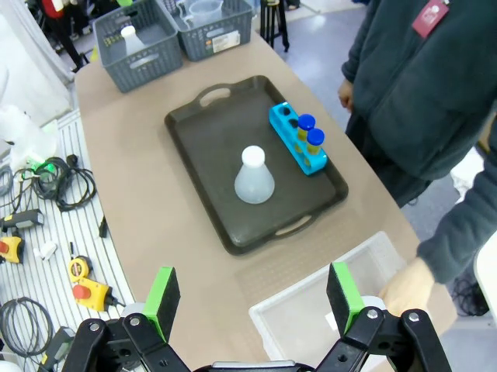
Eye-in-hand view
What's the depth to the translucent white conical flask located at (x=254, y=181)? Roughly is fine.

~52 cm

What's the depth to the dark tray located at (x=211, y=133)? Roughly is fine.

~66 cm

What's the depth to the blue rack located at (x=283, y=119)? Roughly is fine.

~60 cm

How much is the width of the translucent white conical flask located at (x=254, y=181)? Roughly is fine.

~6 cm

